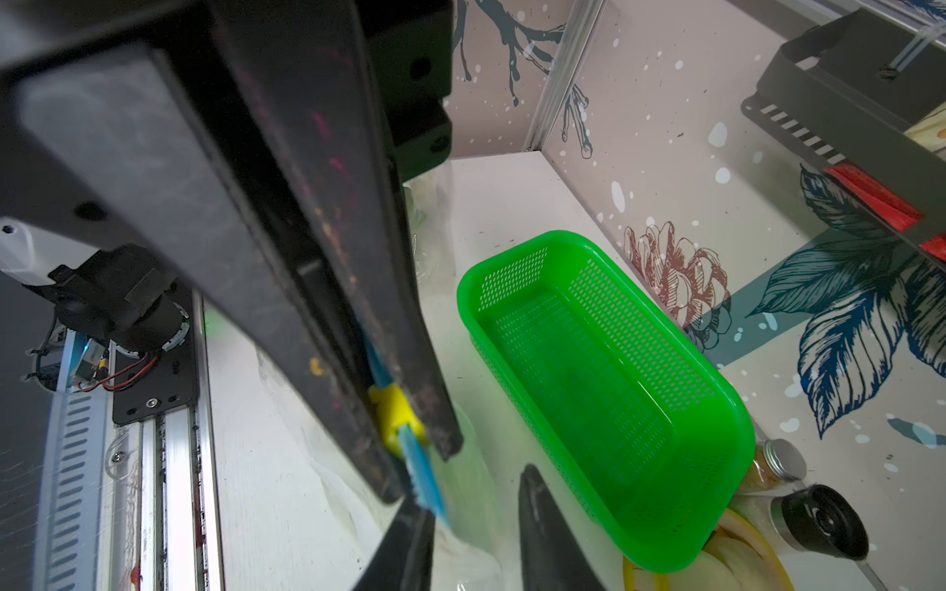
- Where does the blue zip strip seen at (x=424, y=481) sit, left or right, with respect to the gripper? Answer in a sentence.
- In the photo, the blue zip strip seen at (x=424, y=481) is found to the left of the gripper.
